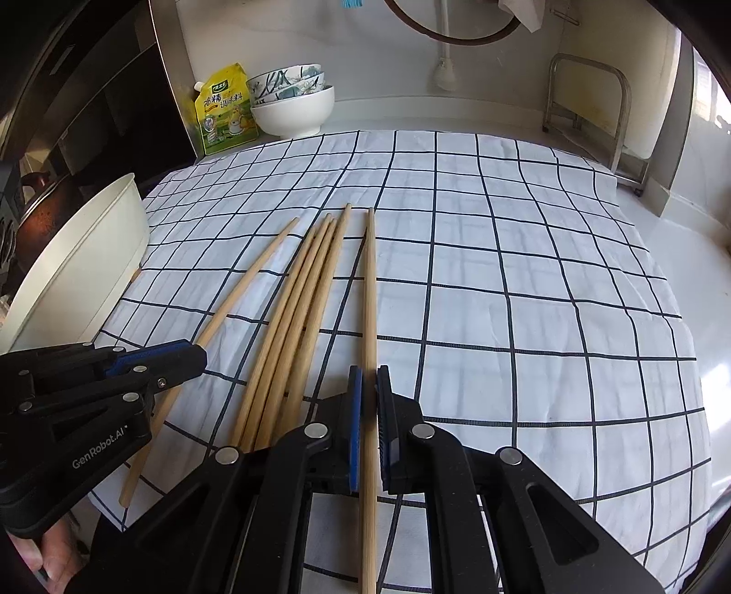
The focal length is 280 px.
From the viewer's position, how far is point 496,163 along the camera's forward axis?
0.248 meters

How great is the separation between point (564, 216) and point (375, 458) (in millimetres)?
239

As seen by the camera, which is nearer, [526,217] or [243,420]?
[243,420]

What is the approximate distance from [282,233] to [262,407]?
134mm

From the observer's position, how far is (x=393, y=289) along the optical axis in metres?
0.162

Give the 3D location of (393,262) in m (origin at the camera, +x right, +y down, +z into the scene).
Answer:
(0.017, -0.031, 0.175)

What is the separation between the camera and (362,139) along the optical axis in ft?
0.950

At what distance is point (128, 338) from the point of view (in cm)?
16.4

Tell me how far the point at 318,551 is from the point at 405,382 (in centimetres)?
8.8

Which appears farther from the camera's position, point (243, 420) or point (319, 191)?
point (319, 191)

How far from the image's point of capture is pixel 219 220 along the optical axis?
0.798 feet

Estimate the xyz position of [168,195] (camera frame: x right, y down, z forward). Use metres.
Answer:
(-0.306, -0.179, 0.326)

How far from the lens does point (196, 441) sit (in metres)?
0.115

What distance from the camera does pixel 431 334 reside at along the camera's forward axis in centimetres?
14.1

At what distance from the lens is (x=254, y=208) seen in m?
0.243

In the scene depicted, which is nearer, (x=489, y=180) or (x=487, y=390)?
(x=487, y=390)

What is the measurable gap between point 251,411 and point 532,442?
13.2 centimetres

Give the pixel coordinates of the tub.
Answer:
(82,256)
